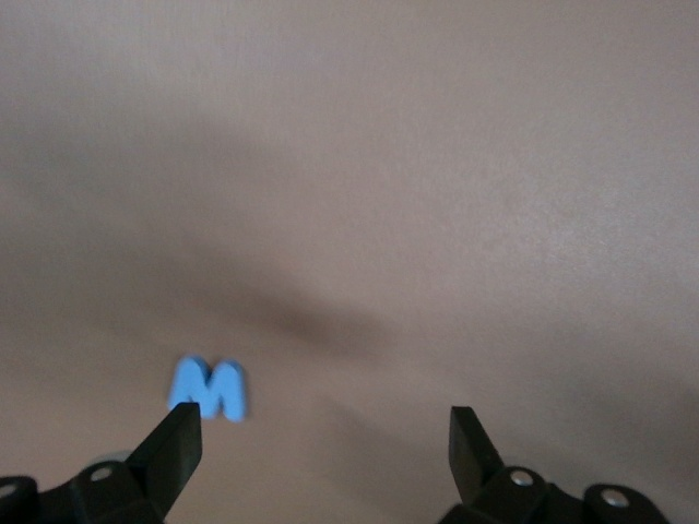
Q: tool tip to the blue letter, distance please
A) 2.2 cm
B) 4.2 cm
C) 8.3 cm
D) 1.1 cm
A: C)
